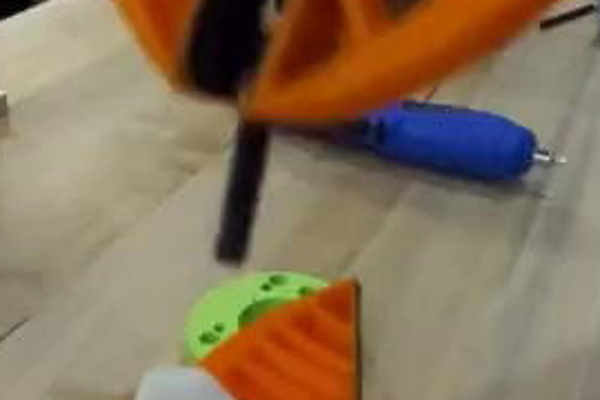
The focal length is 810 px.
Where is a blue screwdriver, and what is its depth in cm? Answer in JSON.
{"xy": [458, 141], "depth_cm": 54.8}
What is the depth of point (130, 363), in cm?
40.5
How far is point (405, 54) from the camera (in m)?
0.083
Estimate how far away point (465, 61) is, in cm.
8.6
